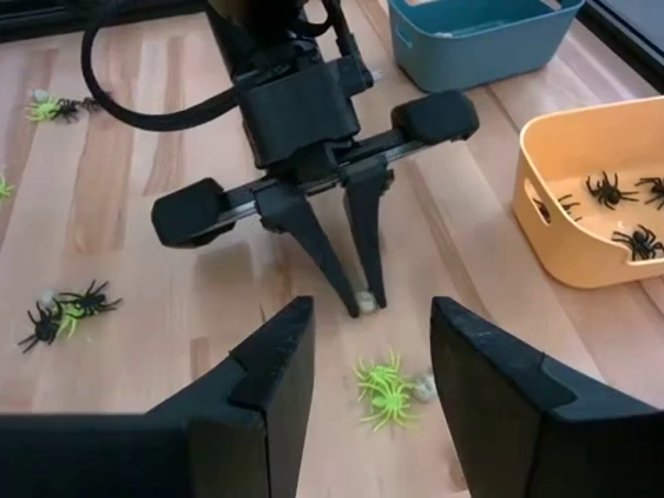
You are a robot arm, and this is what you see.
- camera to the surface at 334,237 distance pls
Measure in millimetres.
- About 307 mm
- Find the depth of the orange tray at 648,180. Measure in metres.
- About 0.310 m
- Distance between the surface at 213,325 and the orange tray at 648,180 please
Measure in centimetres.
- About 31.1 cm
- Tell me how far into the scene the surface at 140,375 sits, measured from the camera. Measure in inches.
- About 10.1 in
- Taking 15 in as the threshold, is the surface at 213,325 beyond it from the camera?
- No
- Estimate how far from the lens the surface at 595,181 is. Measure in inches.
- About 12.2 in
